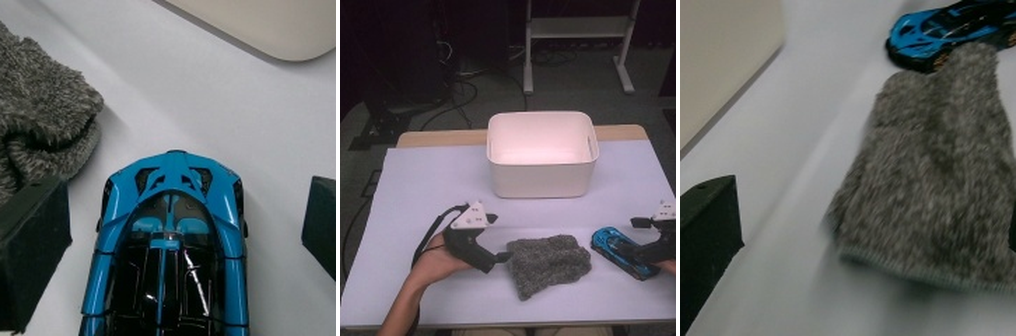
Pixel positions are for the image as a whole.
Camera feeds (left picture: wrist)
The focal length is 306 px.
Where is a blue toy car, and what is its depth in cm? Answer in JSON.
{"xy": [168, 252], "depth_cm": 12.1}
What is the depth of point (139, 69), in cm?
24.2
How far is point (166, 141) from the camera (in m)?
0.196
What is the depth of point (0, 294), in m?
0.066
